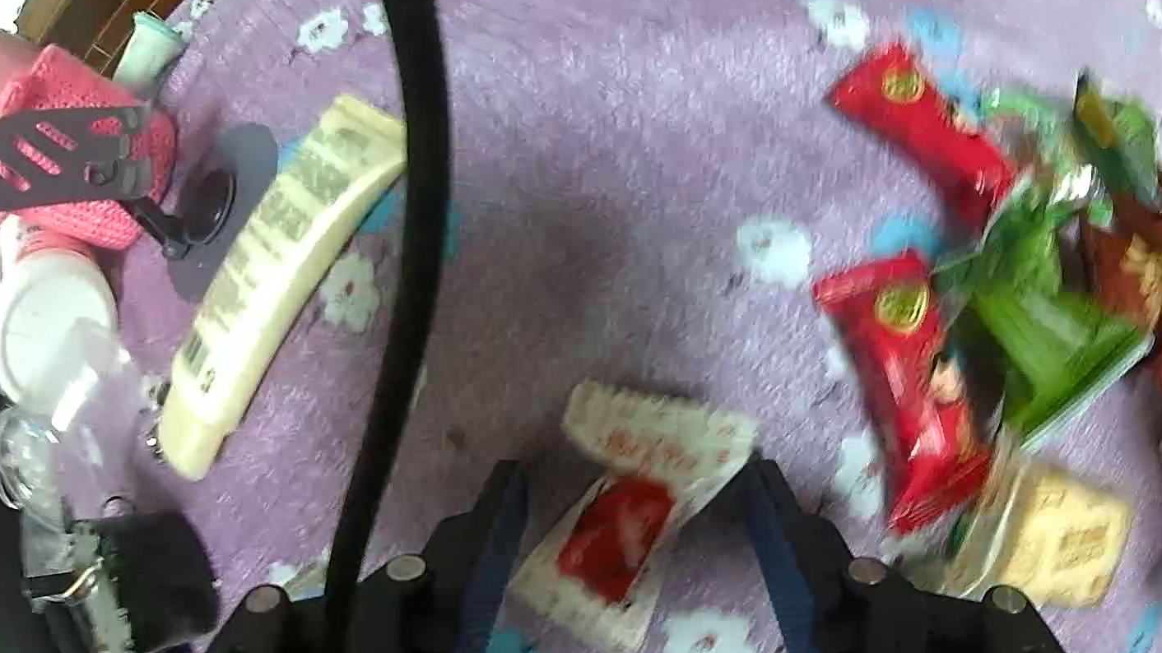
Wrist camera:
Q: Viewed in portrait after an anticlockwise quarter-turn, does the red snack packet at pixel (882, 307) lie toward the bottom or top?
A: top B: bottom
A: A
Q: Were the red snack packet at pixel (882, 307) exchanged with an item placed at the very middle of the picture, in which direction, left or right, would the red snack packet at pixel (882, 307) be carried?
A: right B: left
A: B
Q: With y measured downward from the top of the image, whose center has the higher y number, the pale white packet at pixel (685, 445) or the red snack packet at pixel (882, 307)?
A: the red snack packet B: the pale white packet
A: B
